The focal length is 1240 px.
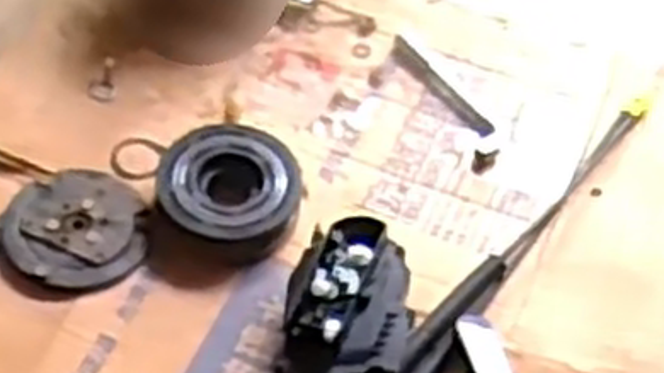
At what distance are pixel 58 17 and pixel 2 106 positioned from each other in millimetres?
113

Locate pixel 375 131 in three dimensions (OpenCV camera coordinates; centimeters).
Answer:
(3.6, -4.4, 101.2)

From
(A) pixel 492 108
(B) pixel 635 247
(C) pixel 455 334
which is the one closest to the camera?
(C) pixel 455 334

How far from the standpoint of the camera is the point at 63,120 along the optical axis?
3.282 feet

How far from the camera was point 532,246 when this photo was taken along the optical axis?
939 mm

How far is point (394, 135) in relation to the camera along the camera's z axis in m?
1.010

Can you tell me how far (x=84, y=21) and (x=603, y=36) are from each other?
45.1 centimetres

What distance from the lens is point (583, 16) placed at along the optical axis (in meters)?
1.115

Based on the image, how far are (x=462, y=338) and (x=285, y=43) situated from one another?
0.351 meters

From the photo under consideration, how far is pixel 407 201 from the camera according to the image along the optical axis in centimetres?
95.9

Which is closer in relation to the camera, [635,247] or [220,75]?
[635,247]

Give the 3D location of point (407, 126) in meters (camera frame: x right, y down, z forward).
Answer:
(0.062, -0.049, 1.014)

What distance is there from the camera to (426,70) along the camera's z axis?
105.8cm

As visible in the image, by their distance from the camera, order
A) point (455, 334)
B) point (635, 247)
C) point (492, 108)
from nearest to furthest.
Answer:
point (455, 334), point (635, 247), point (492, 108)

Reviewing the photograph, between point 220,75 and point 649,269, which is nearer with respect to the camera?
point 649,269

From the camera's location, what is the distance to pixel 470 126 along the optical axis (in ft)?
3.333

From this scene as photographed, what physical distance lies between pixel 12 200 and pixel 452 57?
1.259 ft

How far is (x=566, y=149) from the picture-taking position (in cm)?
99.9

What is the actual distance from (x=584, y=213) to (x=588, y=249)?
36 mm

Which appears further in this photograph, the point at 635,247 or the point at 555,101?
the point at 555,101

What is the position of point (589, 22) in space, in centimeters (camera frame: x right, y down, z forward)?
(23.2, -14.7, 110.6)

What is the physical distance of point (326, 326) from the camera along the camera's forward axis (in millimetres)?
808

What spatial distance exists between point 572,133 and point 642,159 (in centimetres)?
6.1
